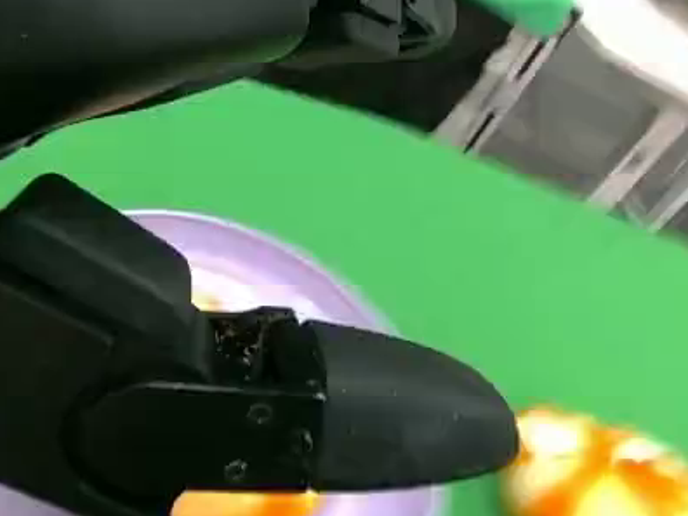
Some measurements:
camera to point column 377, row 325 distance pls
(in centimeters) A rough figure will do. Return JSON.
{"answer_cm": 34}
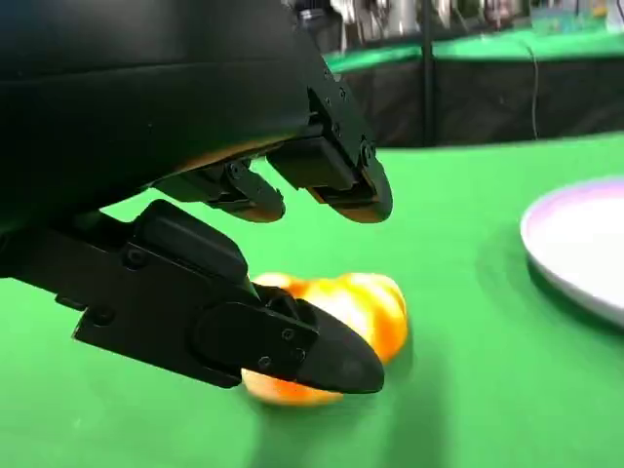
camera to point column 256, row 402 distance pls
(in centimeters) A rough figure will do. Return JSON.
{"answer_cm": 21}
